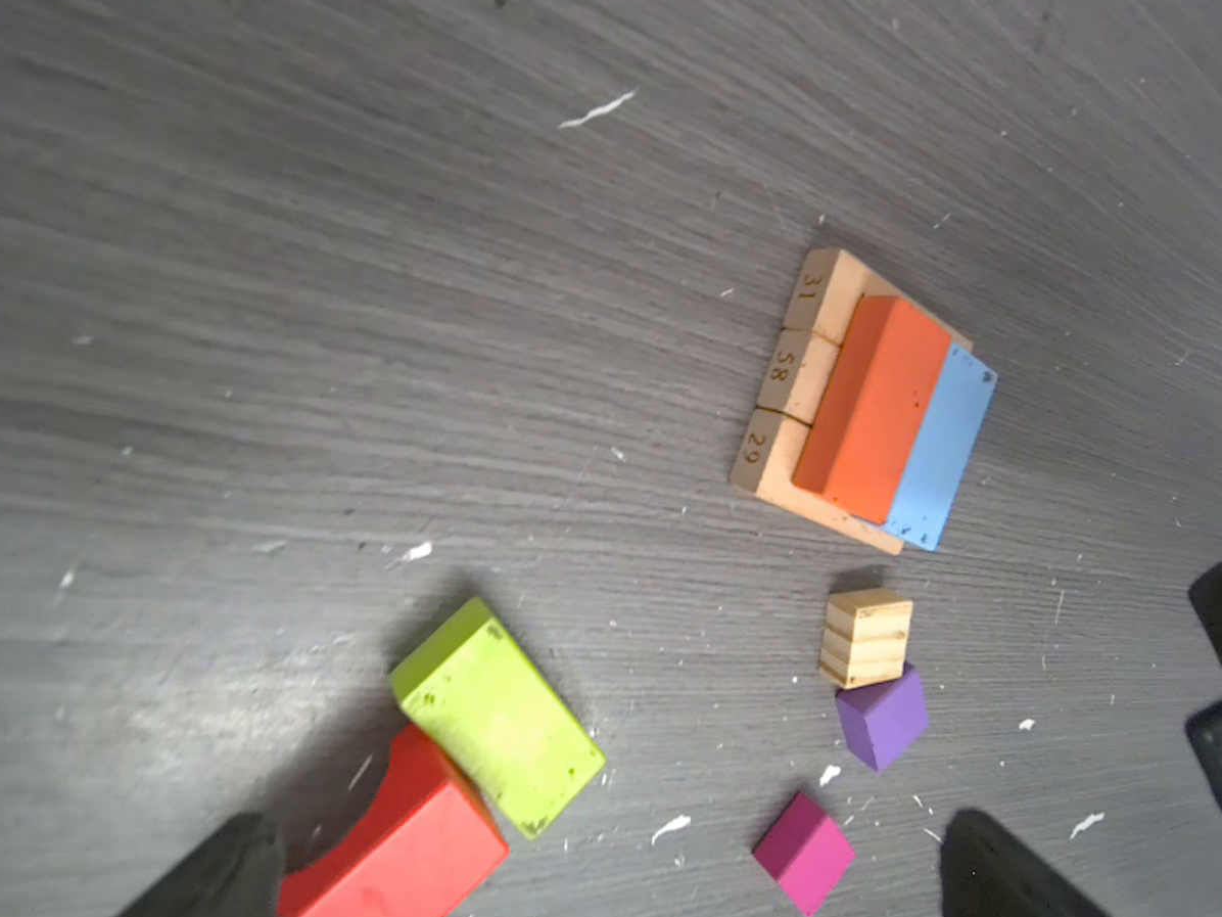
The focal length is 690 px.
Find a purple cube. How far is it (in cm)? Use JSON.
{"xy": [886, 718], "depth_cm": 25.8}
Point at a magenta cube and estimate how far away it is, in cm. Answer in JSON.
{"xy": [804, 851], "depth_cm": 25.0}
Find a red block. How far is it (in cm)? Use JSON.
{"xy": [382, 888], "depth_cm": 15.5}
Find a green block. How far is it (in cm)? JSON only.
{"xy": [470, 688], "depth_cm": 17.3}
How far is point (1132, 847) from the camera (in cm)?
42.8
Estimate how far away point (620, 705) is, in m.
0.216
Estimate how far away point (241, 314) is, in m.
0.148
